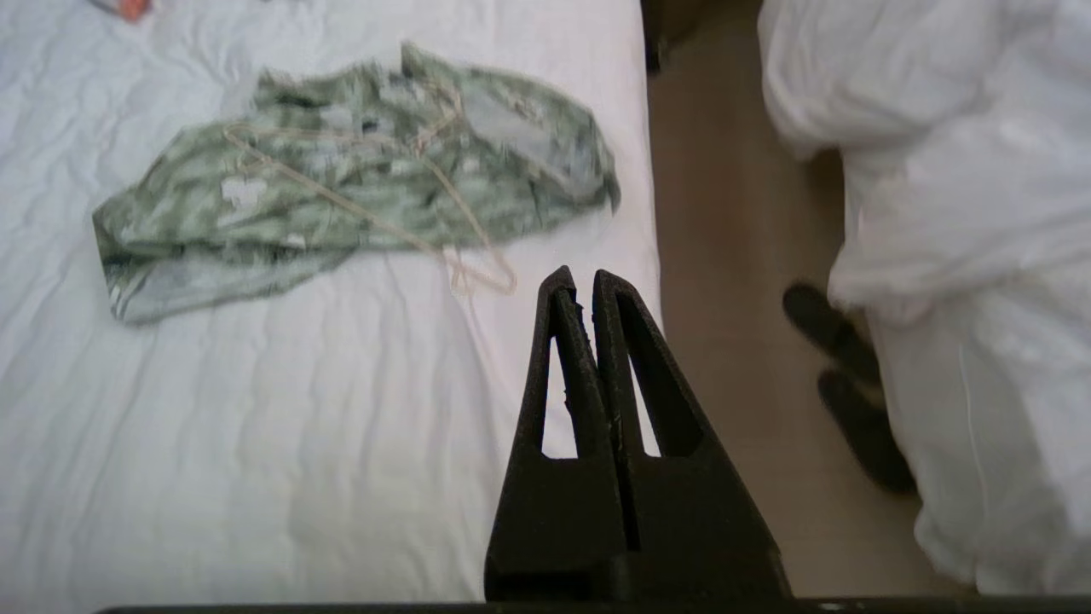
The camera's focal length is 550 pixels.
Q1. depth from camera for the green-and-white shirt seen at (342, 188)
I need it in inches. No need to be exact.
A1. approx. 25 inches

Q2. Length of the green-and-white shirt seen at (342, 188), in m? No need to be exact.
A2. approx. 0.58 metres

